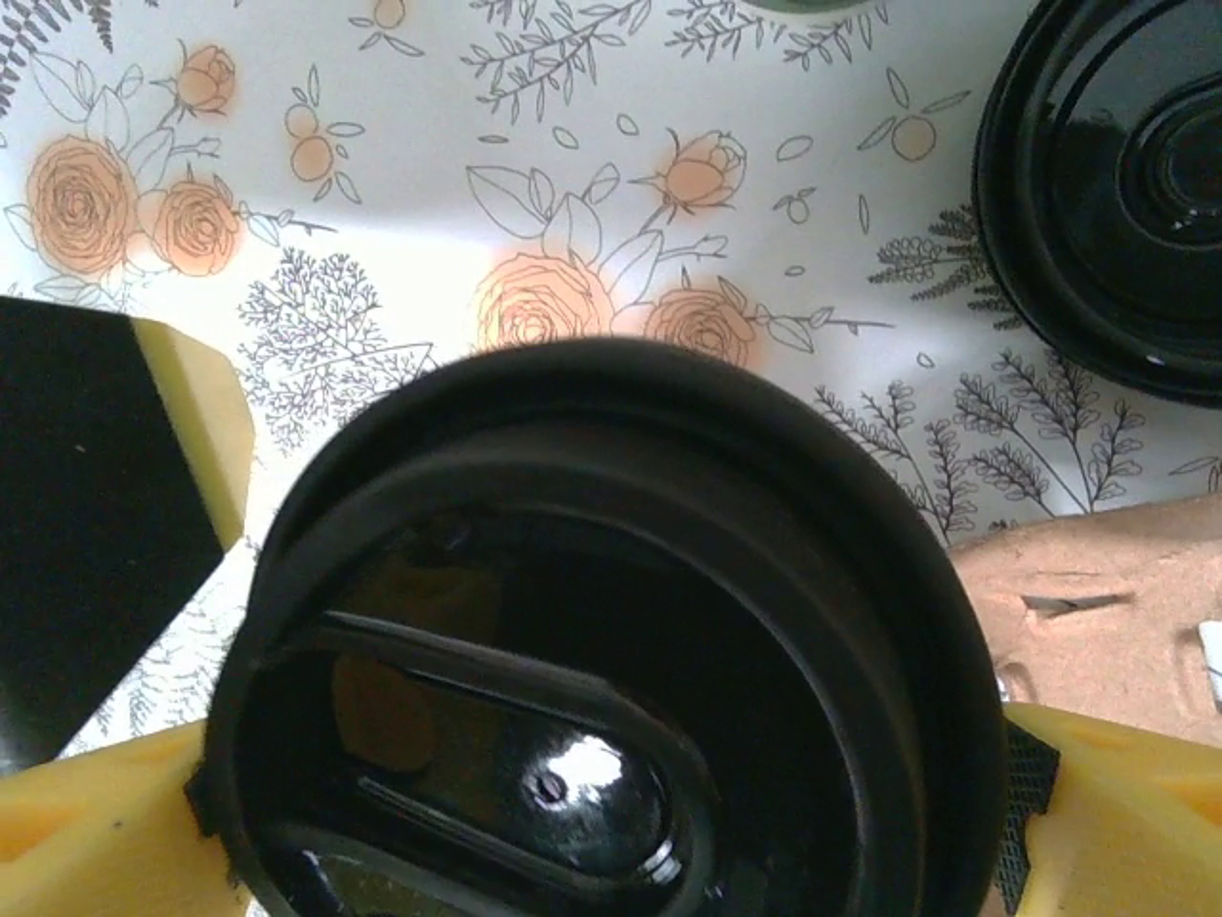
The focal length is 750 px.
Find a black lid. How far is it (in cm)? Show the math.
Pixel: (613, 631)
Edge pixels: (241, 629), (978, 629)
Size in the image = 978 − 241 = 737 px
Real size ≈ 7.6 cm
Depth = focal length × real size / size in the image = 750 × 7.6 / 737 = 7.7 cm
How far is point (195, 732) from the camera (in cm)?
8.5
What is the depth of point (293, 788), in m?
0.083
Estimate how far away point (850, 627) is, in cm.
6.6
